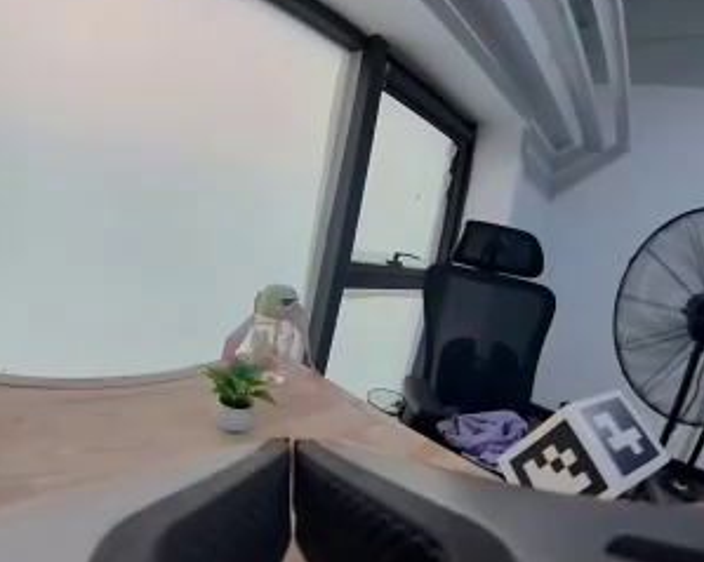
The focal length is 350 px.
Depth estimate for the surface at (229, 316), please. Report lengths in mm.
1073 millimeters
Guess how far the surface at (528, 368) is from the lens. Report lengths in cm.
128.7 centimeters
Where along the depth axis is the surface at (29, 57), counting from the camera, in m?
0.492 meters
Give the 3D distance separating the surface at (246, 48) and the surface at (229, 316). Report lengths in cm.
83.5 centimeters
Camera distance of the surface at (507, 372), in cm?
127.7 centimeters
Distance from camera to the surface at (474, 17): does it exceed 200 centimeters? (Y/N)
N
